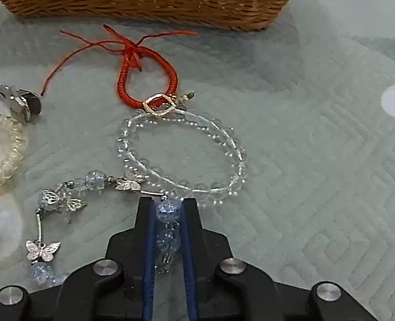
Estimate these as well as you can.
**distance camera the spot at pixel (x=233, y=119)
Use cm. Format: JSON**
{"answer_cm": 16.5}

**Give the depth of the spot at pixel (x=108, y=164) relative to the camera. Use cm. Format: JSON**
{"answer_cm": 14.3}

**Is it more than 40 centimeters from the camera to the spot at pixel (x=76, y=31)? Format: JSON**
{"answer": false}

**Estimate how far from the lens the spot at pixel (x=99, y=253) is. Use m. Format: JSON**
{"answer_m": 0.117}

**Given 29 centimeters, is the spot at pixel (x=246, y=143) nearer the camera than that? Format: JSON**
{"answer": true}

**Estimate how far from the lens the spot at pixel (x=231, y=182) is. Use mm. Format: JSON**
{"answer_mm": 139}

